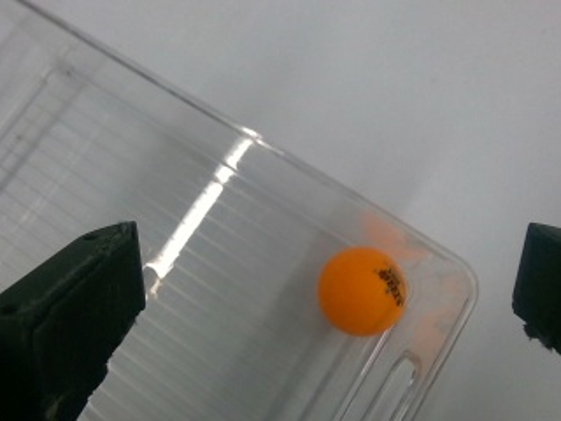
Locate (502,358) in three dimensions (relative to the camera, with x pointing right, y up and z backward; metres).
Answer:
(0.113, -0.076, -0.189)

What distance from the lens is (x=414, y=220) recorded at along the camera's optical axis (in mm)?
207

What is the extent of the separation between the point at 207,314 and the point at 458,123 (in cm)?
17.8

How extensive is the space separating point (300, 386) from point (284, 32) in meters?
0.208

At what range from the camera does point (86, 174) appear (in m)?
0.230

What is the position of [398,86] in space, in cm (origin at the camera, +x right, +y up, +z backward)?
(7.0, 7.4, -22.3)

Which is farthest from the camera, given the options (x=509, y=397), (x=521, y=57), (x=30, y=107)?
(x=30, y=107)

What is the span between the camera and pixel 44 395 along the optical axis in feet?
0.189

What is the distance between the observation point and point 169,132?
9.08 inches

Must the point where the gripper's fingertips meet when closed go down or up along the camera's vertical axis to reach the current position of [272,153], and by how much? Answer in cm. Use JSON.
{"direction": "up", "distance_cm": 4.1}

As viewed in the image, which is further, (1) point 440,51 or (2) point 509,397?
(1) point 440,51

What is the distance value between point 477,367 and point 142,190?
0.205 m

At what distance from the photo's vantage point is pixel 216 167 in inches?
8.77

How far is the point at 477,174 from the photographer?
0.683 ft

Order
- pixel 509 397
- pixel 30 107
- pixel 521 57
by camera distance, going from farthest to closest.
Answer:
pixel 30 107, pixel 521 57, pixel 509 397

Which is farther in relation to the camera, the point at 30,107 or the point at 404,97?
the point at 30,107

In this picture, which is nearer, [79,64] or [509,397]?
[509,397]

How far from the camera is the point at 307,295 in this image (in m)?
0.204

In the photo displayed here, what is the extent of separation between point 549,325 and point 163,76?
9.29 inches

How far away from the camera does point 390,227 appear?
207mm

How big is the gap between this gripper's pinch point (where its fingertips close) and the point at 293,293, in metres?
0.099

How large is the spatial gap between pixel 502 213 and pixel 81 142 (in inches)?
9.75

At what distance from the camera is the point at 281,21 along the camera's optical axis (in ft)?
0.791

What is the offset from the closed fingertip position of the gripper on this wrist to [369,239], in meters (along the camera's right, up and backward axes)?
(0.035, -0.008, -0.093)

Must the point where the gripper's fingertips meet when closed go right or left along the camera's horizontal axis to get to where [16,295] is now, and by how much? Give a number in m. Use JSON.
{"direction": "left", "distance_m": 0.055}

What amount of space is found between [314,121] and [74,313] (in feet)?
0.600

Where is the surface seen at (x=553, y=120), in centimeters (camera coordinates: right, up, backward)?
(15.6, 5.2, -21.0)
